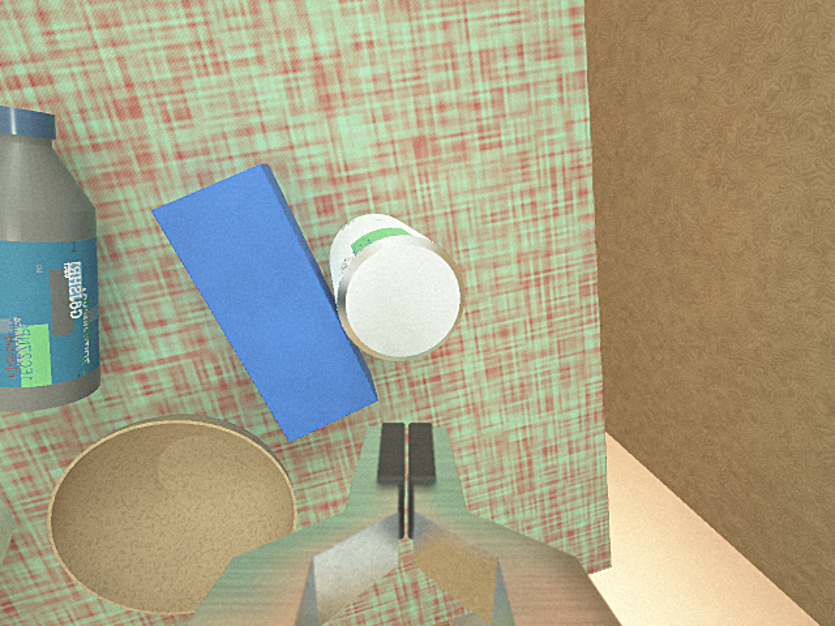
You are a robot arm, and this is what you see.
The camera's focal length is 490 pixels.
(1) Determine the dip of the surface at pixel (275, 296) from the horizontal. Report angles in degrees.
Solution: 0 degrees
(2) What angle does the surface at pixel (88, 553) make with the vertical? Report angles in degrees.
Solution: 24 degrees
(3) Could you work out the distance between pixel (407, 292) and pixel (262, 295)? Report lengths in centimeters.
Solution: 10.6 cm
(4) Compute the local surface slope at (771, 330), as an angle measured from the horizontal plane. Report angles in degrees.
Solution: 90 degrees
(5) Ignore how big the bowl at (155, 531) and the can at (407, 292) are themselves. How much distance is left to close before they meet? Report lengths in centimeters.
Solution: 10.2 cm
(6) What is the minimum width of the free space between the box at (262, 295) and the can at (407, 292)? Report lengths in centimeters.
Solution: 0.6 cm
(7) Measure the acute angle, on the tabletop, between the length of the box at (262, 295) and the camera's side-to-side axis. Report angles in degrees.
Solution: 68 degrees
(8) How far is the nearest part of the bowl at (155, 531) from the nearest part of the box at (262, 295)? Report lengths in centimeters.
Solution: 1.2 cm
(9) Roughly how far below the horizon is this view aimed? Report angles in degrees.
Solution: 70 degrees
